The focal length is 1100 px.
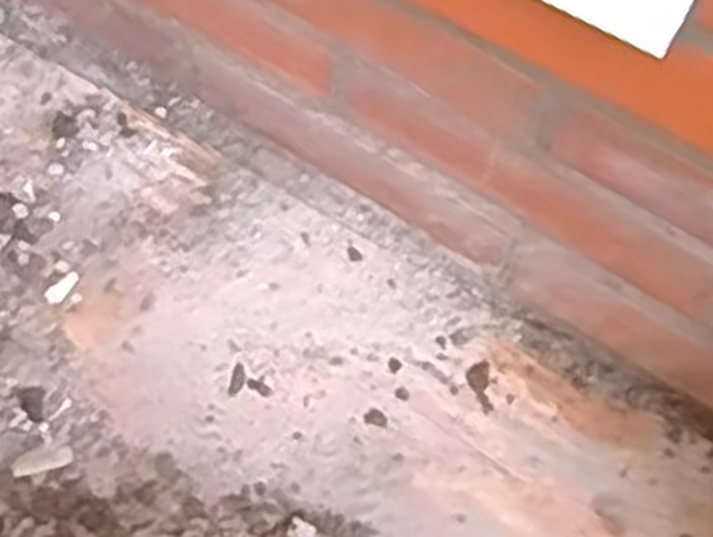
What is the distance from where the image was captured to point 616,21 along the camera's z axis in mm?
429

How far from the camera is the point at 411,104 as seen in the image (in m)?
0.59

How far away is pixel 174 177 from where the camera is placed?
0.70 m

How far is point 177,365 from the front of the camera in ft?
2.14

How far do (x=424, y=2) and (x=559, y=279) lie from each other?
20.9 centimetres

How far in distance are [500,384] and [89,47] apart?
1.193 feet

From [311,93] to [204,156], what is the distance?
10.6 centimetres

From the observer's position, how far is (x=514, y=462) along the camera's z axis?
2.095 ft

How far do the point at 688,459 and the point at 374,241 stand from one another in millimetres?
223

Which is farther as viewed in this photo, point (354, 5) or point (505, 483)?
point (505, 483)

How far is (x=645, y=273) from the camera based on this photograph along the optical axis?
1.944 feet

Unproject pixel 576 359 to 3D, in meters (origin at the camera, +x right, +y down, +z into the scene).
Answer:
(0.131, 0.053, 0.668)

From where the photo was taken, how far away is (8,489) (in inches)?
23.39

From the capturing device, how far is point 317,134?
67.0 centimetres

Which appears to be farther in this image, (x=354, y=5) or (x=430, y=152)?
(x=430, y=152)

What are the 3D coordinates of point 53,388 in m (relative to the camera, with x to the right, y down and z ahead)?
(-0.172, 0.067, 0.627)

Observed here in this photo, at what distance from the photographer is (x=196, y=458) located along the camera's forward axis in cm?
62.8

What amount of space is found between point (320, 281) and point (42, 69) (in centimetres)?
24.5

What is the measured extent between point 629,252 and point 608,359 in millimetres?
104

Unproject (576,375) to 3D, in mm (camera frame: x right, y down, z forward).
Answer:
(130, 62, 663)
